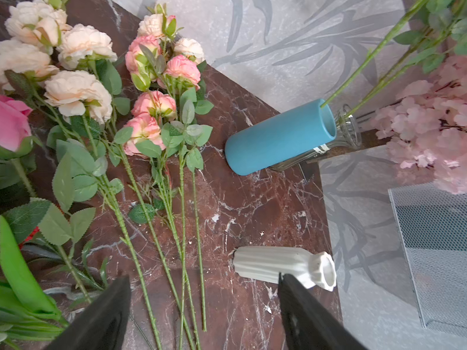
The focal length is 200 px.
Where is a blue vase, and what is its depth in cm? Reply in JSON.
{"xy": [302, 128], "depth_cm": 33.9}
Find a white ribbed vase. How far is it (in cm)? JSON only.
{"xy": [259, 263], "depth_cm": 37.1}
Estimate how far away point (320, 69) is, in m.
0.568
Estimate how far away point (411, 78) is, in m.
0.554
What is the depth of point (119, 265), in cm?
29.0
